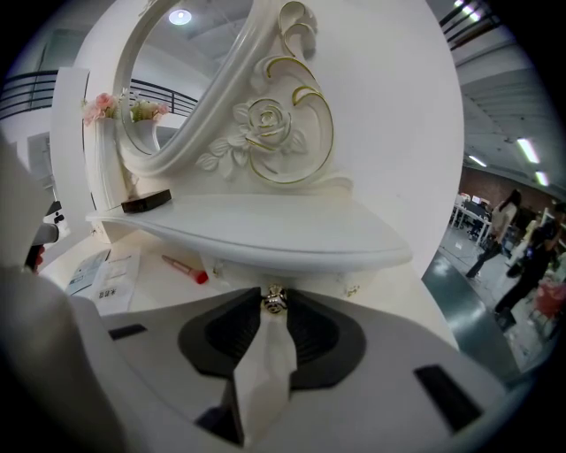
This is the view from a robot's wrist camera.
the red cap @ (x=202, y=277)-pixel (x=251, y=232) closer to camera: pixel (x=251, y=232)
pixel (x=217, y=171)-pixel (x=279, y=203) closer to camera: pixel (x=279, y=203)
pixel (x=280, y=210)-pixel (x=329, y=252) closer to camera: pixel (x=329, y=252)
